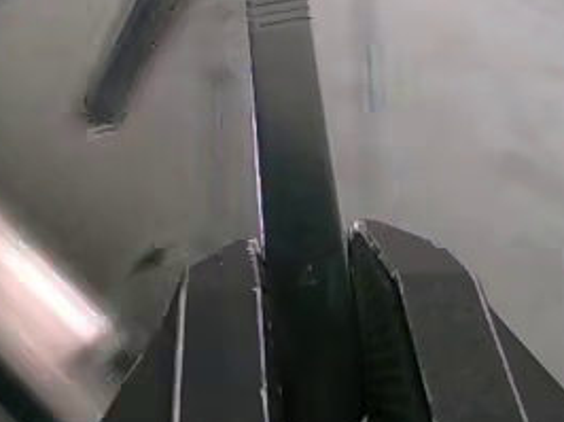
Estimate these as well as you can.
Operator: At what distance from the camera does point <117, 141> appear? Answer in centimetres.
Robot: 18.0 centimetres from the camera.
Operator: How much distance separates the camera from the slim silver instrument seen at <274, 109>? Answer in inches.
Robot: Close to 4.4 inches.
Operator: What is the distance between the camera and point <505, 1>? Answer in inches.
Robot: Depth: 8.5 inches.
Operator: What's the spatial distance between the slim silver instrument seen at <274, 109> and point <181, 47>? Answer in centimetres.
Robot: About 9.2 centimetres apart.
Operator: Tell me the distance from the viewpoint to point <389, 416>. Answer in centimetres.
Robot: Roughly 7.4 centimetres.
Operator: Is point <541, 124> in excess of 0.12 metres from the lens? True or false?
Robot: True.
